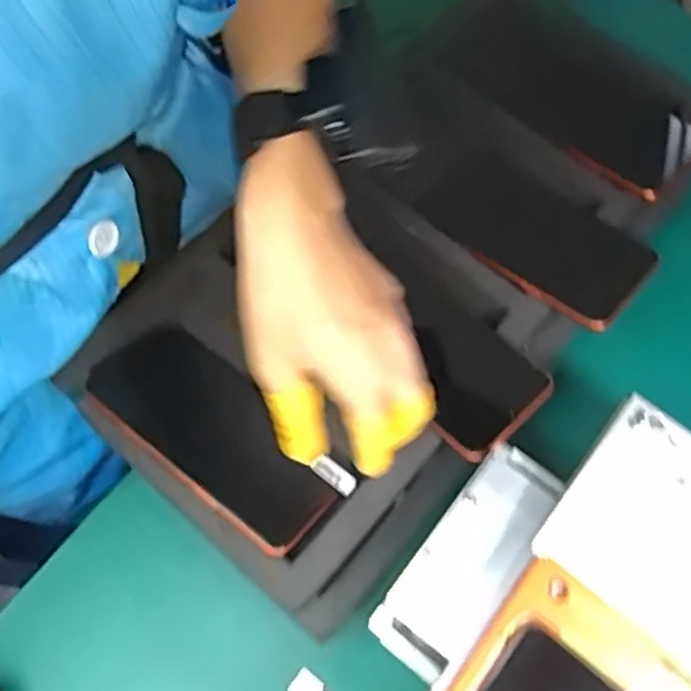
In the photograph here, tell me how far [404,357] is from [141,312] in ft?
0.720

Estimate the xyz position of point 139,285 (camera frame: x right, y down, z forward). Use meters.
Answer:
(-0.135, -0.041, 0.509)

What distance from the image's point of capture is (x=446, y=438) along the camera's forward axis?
0.455 metres

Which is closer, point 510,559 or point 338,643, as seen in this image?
point 510,559

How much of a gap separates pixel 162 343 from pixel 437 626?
25.0 cm

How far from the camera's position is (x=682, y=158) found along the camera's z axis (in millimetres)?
552

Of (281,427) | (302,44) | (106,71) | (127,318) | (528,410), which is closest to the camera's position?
(106,71)

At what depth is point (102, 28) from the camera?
22.4cm

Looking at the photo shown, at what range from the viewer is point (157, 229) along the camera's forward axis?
43.7cm

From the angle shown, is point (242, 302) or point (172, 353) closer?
point (242, 302)

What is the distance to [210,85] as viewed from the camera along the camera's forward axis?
0.427 metres

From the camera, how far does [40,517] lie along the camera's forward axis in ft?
2.212

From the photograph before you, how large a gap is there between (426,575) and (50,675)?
0.248 metres

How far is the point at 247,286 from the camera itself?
0.350 m

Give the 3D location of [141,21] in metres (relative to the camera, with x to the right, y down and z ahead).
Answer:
(-0.063, -0.100, 0.233)

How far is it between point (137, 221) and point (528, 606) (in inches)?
11.24

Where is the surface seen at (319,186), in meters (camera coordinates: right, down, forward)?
(-0.011, -0.073, 0.342)

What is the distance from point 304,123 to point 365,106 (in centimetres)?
2.9

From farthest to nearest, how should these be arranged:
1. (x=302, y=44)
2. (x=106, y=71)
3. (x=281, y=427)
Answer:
(x=281, y=427)
(x=302, y=44)
(x=106, y=71)

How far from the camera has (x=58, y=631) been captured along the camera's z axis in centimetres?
49.1

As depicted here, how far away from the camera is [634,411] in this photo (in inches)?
16.35

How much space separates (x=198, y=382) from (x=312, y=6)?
10.28 inches

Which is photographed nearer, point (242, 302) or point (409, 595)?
point (242, 302)
